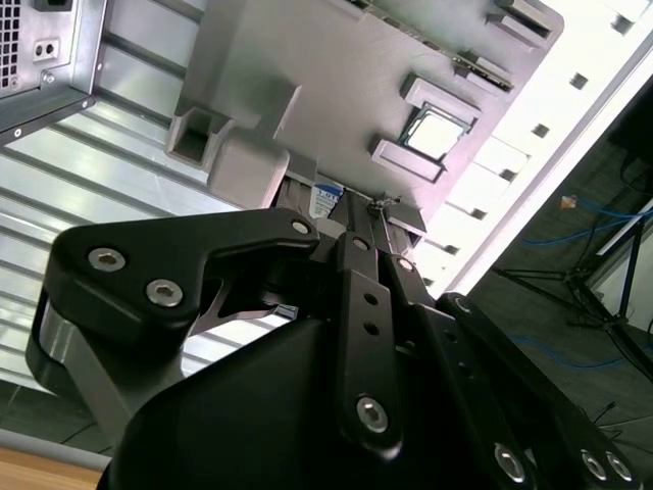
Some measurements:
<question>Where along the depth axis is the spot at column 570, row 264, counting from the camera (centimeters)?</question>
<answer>131.3 cm</answer>
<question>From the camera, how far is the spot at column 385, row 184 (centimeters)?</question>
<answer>32.1 cm</answer>
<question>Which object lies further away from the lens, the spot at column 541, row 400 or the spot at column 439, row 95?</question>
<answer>the spot at column 439, row 95</answer>
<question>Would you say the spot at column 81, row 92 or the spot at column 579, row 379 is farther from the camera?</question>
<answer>the spot at column 579, row 379</answer>
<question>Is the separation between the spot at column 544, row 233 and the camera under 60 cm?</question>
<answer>nope</answer>
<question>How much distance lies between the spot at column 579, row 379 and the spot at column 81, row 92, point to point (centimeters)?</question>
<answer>185.7 cm</answer>
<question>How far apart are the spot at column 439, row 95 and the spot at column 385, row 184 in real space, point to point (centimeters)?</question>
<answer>7.7 cm</answer>
